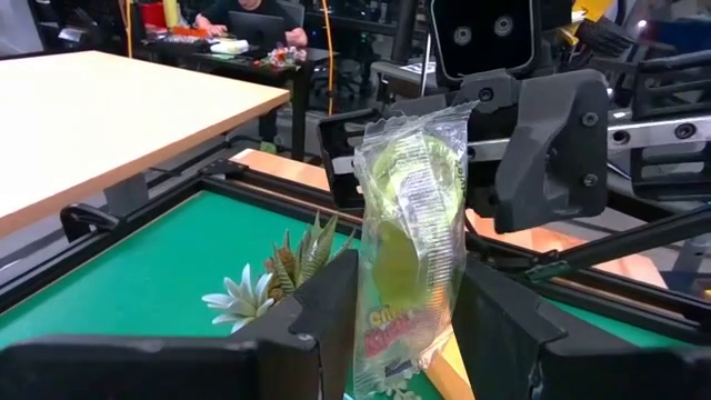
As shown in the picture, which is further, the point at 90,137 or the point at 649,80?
the point at 90,137

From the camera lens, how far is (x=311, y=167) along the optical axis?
2.285 ft

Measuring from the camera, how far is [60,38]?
202.7cm

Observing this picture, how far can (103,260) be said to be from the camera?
0.423 meters

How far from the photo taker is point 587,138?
0.139 metres

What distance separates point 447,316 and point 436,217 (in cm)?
2.9

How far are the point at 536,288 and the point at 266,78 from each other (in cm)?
158.1

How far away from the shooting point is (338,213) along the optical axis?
54.5cm

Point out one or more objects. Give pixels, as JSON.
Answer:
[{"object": "clear wrapper", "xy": [407, 223]}]

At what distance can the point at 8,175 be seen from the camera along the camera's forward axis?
0.522 metres

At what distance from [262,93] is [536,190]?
3.324 ft

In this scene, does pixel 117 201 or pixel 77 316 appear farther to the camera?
pixel 117 201

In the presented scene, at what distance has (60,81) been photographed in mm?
920

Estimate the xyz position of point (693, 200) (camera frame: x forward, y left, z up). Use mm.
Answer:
(142, -134, 1)

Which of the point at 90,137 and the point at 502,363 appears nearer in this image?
the point at 502,363

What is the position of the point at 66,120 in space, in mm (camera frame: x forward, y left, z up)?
(713, 587, 166)

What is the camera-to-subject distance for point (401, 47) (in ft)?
2.922

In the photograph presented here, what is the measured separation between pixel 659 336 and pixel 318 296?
0.526 metres
